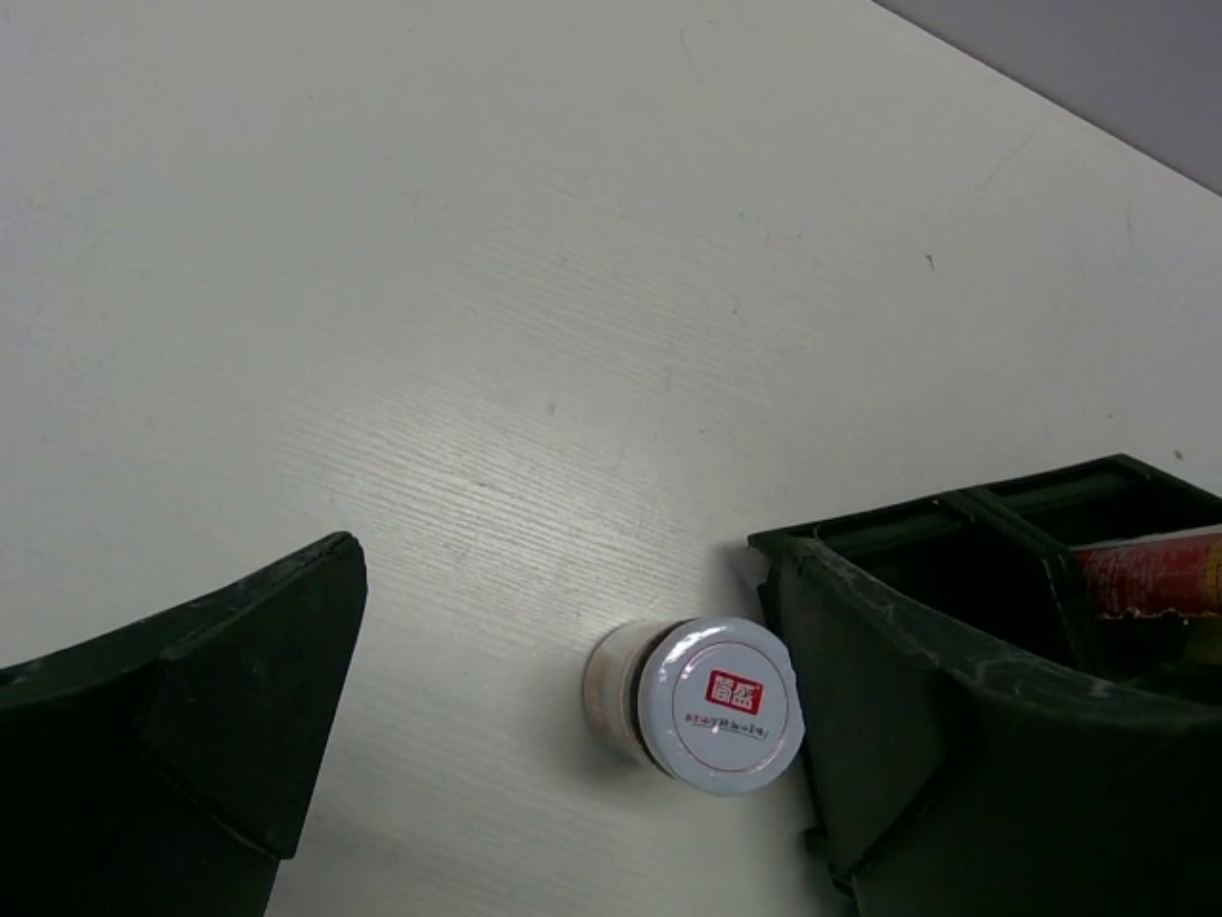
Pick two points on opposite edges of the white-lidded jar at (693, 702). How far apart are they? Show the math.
Actual size ~ 5.5 cm
Opposite edges: (693, 619), (693, 784)
Apparent size = 784 - 619 = 165 px
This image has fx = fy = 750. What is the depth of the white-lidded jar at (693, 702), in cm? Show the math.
Depth = focal length * actual size / apparent size = 750 * 5.5 / 165 = 25.0 cm
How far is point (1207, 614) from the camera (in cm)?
29.5
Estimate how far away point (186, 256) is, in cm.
34.2
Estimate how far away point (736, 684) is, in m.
0.27
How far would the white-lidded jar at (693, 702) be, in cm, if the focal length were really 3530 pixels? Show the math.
Depth = focal length * actual size / apparent size = 3530 * 5.5 / 165 = 117.7 cm
